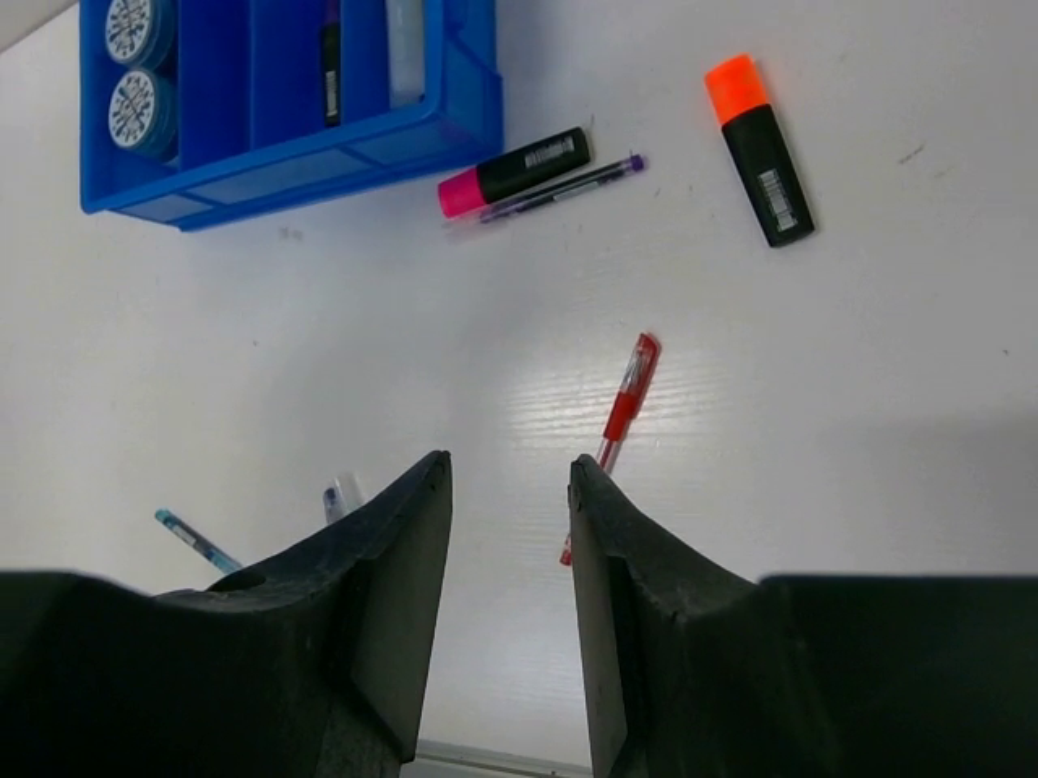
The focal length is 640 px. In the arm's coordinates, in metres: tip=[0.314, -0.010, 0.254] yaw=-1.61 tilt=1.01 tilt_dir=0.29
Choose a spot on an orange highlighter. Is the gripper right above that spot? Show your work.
Orange highlighter: pixel (758, 146)
Spot straight below the gripper: (717, 441)
Gap right in the picture ≈ 0.028 m
Gap up in the picture ≈ 0.157 m
Picture right, in the arm's axes = (cos(yaw), sin(yaw)) = (cos(-1.61), sin(-1.61)) = (-0.039, -0.999)
Picture up, in the arm's axes = (-sin(yaw), cos(yaw)) = (0.999, -0.039)
Move = gap right × picture right + gap up × picture up = 0.028 × (-0.039, -0.999) + 0.157 × (0.999, -0.039) = (0.156, -0.034) m
New position = tip + move = (0.314, -0.010) + (0.156, -0.034) = (0.470, -0.044) m
Length of the move = √(0.156² + (-0.034)²) = 0.160 m
Lined up (within 0.02 m)? 0.160 ≥ 0.02, so no
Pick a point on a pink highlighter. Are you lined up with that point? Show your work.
Pink highlighter: pixel (516, 169)
Spot straight below the gripper: (717, 441)
Gap right in the picture ≈ -0.118 m
Gap up in the picture ≈ 0.170 m
Picture right, in the arm's axes = (cos(yaw), sin(yaw)) = (cos(-1.61), sin(-1.61)) = (-0.039, -0.999)
Picture up, in the arm's axes = (-sin(yaw), cos(yaw)) = (0.999, -0.039)
Move = gap right × picture right + gap up × picture up = -0.118 × (-0.039, -0.999) + 0.170 × (0.999, -0.039) = (0.174, 0.111) m
New position = tip + move = (0.314, -0.010) + (0.174, 0.111) = (0.488, 0.101) m
Length of the move = √(0.174² + 0.111²) = 0.206 m
Lined up (within 0.02 m)? 0.206 ≥ 0.02, so no
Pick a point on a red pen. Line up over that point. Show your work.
Red pen: pixel (625, 389)
Spot straight below the gripper: (717, 441)
Gap right in the picture ≈ -0.051 m
Gap up in the picture ≈ 0.030 m
Picture right, in the arm's axes = (cos(yaw), sin(yaw)) = (cos(-1.61), sin(-1.61)) = (-0.039, -0.999)
Picture up, in the arm's axes = (-sin(yaw), cos(yaw)) = (0.999, -0.039)
Move = gap right × picture right + gap up × picture up = -0.051 × (-0.039, -0.999) + 0.030 × (0.999, -0.039) = (0.032, 0.050) m
New position = tip + move = (0.314, -0.010) + (0.032, 0.050) = (0.346, 0.040) m
Length of the move = √(0.032² + 0.050²) = 0.059 m
Lined up before the move (within 0.02 m)? 0.059 ≥ 0.02, so no
